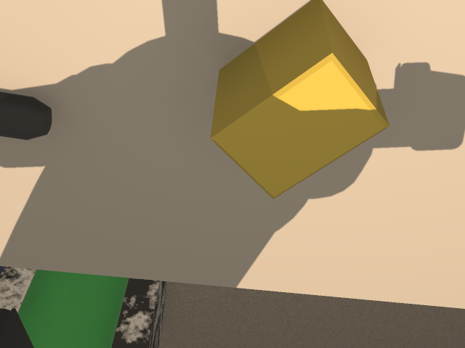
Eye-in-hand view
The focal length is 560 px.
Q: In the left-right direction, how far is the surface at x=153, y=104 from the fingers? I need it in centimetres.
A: Left 4.9 centimetres
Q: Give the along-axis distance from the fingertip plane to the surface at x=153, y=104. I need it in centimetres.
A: Approximately 11.8 centimetres
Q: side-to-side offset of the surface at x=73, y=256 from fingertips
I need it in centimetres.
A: Left 9.6 centimetres
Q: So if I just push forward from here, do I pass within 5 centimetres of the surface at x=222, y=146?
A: Yes
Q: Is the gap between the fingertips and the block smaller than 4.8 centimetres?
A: No
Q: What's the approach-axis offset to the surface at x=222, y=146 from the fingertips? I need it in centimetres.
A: Approximately 7.2 centimetres
